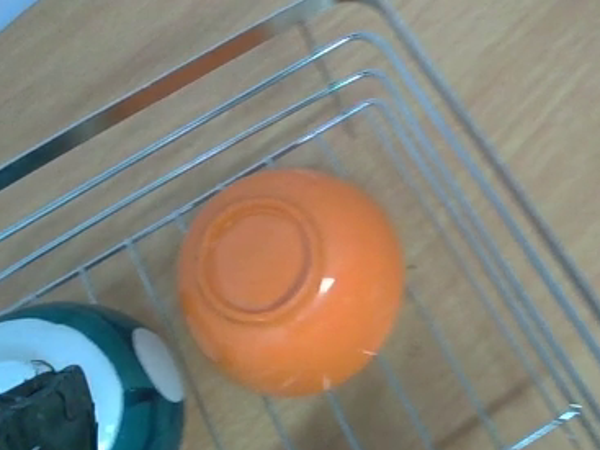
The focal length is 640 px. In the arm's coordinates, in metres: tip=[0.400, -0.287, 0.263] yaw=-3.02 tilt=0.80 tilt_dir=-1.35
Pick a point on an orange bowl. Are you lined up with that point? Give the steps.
Orange bowl: pixel (291, 272)
Going straight down, the gripper lands at: (437, 412)
Offset right in the picture ~ -0.061 m
Offset up in the picture ~ 0.056 m
Picture right, in the arm's axes = (cos(yaw), sin(yaw)) = (cos(-3.02), sin(-3.02)) = (-0.993, -0.121)
Picture up, in the arm's axes = (-sin(yaw), cos(yaw)) = (0.121, -0.993)
Move = offset right * picture right + offset up * picture up = -0.061 * (-0.993, -0.121) + 0.056 * (0.121, -0.993) = (0.067, -0.048) m
New position = tip + move = (0.400, -0.287) + (0.067, -0.048) = (0.467, -0.335) m
Length of the move = sqrt(0.067**2 + (-0.048)**2) = 0.082 m
Lined up (within 0.02 m)? 0.082 >= 0.02, so no
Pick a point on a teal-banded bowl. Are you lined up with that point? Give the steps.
Teal-banded bowl: pixel (128, 369)
Going straight down, the gripper lands at: (437, 412)
Offset right in the picture ~ -0.136 m
Offset up in the picture ~ 0.016 m
Picture right, in the arm's axes = (cos(yaw), sin(yaw)) = (cos(-3.02), sin(-3.02)) = (-0.993, -0.121)
Picture up, in the arm's axes = (-sin(yaw), cos(yaw)) = (0.121, -0.993)
Move = offset right * picture right + offset up * picture up = -0.136 * (-0.993, -0.121) + 0.016 * (0.121, -0.993) = (0.137, 0.001) m
New position = tip + move = (0.400, -0.287) + (0.137, 0.001) = (0.537, -0.286) m
Length of the move = sqrt(0.137**2 + 0.001**2) = 0.137 m
Lined up (within 0.02 m)? 0.137 >= 0.02, so no
